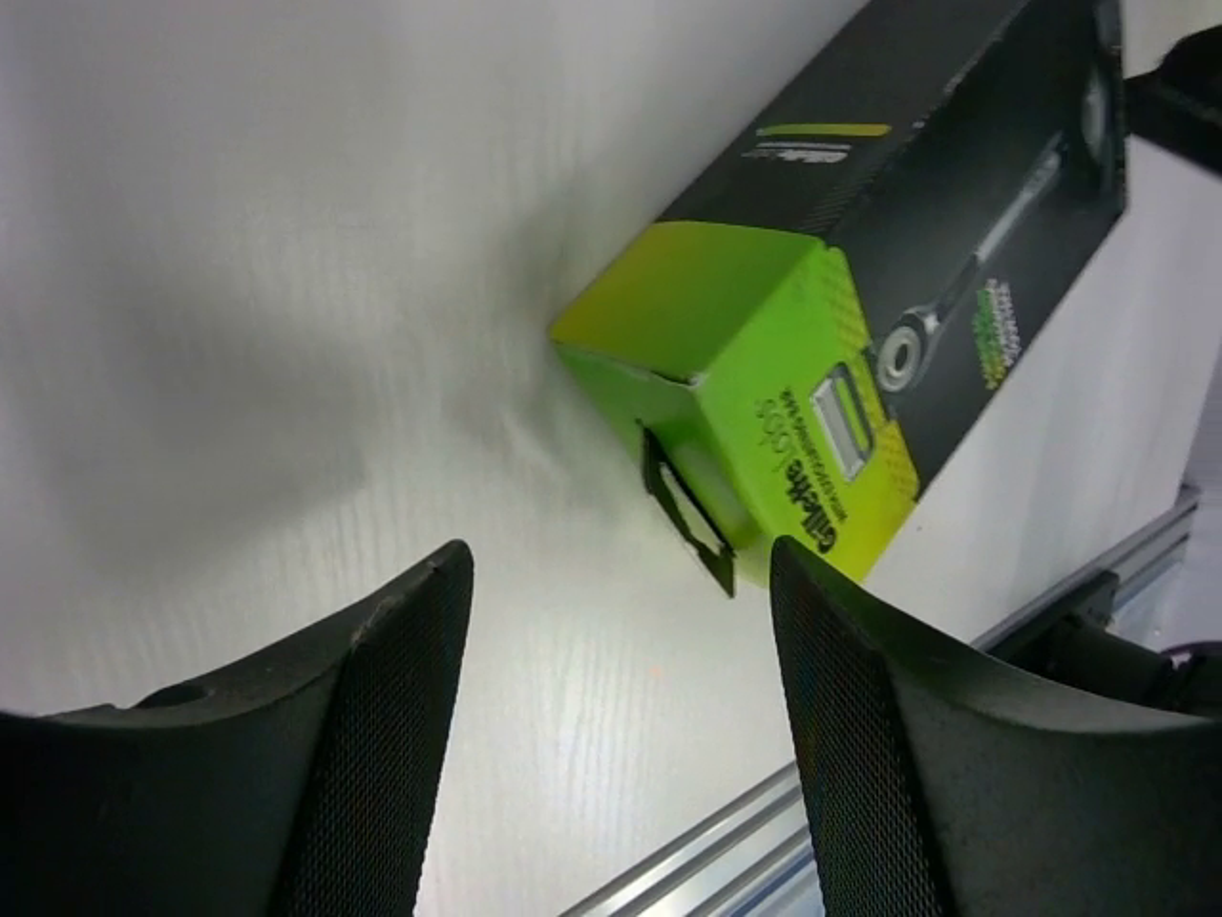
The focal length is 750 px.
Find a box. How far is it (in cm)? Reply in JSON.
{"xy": [795, 344], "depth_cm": 16.3}
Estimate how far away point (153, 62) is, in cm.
12.2
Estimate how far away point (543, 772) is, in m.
0.227
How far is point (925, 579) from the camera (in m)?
0.356
